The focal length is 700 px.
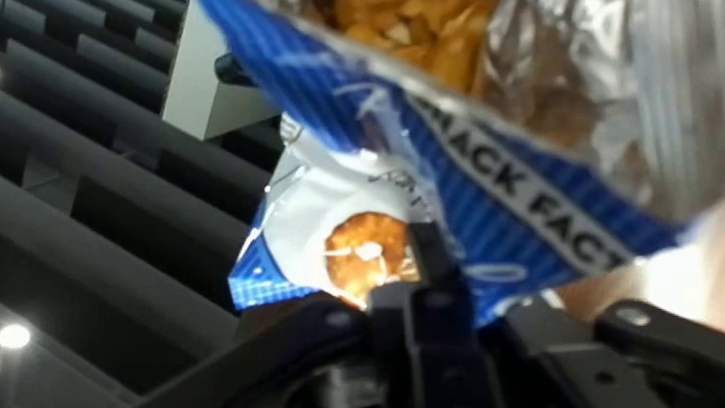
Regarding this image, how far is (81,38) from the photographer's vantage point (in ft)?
15.661

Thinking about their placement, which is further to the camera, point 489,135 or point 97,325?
point 97,325

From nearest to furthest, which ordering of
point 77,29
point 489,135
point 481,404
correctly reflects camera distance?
point 481,404, point 489,135, point 77,29

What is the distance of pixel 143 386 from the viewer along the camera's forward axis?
2.661 meters

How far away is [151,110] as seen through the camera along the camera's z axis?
13.940 ft

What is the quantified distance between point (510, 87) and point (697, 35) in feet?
0.098

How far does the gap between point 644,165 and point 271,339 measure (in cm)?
6.8

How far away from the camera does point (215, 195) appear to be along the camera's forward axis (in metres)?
3.907

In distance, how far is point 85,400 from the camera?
7.509 ft

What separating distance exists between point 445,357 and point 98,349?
287.0 cm

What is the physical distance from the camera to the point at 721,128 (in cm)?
11.7

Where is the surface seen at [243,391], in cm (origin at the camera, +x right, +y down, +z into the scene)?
(-1.7, 2.7, 9.9)

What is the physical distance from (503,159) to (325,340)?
43mm

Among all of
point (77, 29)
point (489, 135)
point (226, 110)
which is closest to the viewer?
point (489, 135)

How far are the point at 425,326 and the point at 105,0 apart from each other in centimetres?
548.7

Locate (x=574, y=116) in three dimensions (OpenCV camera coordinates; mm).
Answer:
(36, -15, 124)

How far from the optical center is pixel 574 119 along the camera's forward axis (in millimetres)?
124

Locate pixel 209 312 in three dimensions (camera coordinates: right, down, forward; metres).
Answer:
(-0.605, 0.428, 2.723)

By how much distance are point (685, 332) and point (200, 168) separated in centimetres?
393.0

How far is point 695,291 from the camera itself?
836 millimetres

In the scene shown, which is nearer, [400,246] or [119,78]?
[400,246]

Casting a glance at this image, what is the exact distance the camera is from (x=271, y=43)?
12.9 cm

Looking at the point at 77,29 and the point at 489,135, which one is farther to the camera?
the point at 77,29
